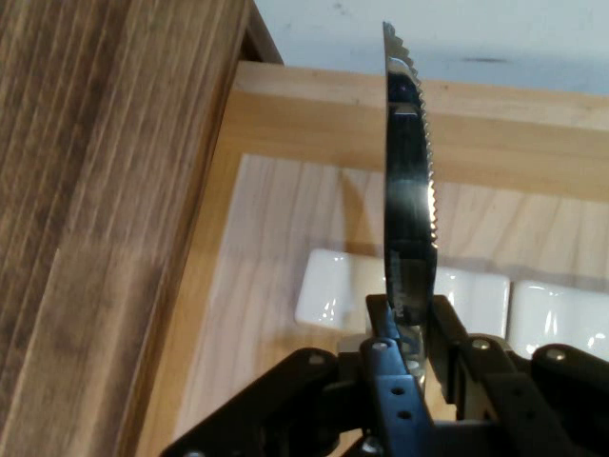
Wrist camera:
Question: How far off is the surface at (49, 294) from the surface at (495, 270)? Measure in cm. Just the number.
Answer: 21.6

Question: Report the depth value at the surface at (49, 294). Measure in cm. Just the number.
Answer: 23.4

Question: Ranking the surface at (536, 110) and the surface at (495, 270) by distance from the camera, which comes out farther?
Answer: surface at (495, 270)

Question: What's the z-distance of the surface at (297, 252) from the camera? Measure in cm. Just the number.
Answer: 33.2

